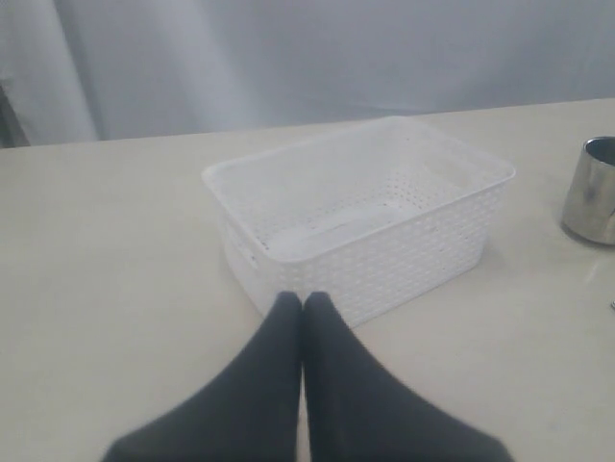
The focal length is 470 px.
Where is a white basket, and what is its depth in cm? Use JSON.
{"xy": [368, 214], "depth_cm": 51.1}
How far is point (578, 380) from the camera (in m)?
0.326
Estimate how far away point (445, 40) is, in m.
0.804
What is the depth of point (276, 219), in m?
0.479
